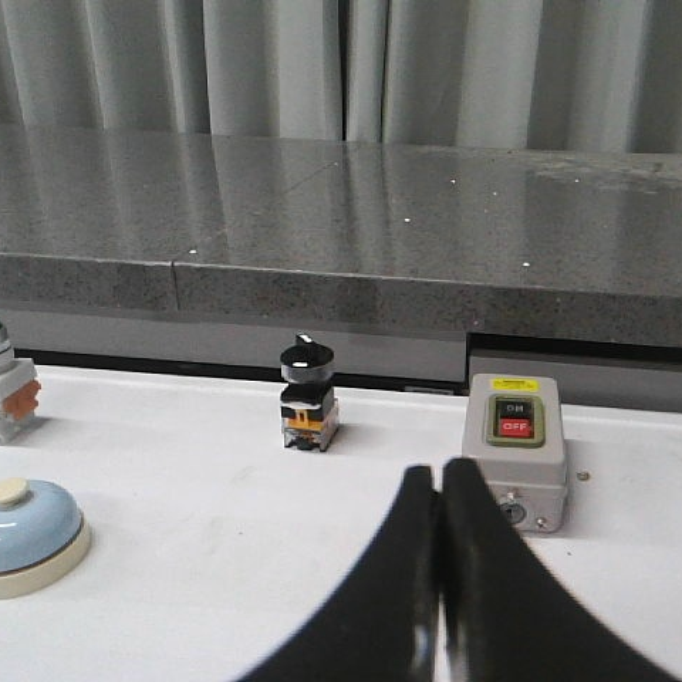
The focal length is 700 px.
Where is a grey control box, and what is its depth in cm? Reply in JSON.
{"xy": [513, 426], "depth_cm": 40.0}
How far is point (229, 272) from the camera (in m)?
0.515
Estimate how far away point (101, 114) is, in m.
1.157
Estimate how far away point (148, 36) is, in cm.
109.4
